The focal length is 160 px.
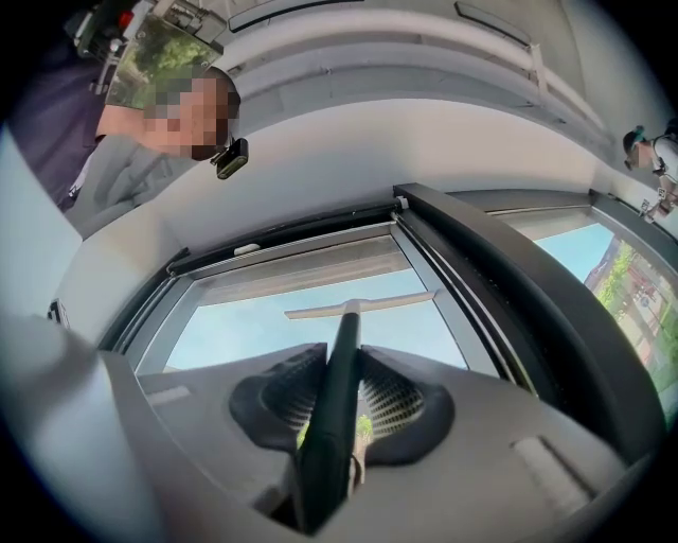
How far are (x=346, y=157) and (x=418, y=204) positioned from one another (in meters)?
0.24

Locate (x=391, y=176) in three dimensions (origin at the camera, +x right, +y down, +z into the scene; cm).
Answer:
(14.7, -26.4, 41.9)

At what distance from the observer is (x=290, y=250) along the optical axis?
0.45 metres

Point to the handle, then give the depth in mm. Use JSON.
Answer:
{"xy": [334, 393], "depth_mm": 81}

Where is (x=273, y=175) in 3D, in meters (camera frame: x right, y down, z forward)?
(-0.191, -0.264, 0.405)

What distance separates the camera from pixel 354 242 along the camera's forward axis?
44.4 centimetres

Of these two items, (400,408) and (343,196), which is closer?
(400,408)

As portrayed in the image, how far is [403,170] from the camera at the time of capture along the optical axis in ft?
1.34

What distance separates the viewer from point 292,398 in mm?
68

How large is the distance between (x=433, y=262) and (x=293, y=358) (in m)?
0.21

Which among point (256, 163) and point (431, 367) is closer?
point (431, 367)

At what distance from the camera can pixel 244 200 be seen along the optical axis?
0.44 m

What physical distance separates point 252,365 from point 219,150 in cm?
41.0

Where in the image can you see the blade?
[363, 307]

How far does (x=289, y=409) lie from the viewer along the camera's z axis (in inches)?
2.61

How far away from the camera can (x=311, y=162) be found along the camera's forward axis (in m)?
0.39

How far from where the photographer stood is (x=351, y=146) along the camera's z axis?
370mm

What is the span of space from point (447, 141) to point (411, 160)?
0.13m

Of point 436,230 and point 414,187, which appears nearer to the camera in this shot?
point 436,230
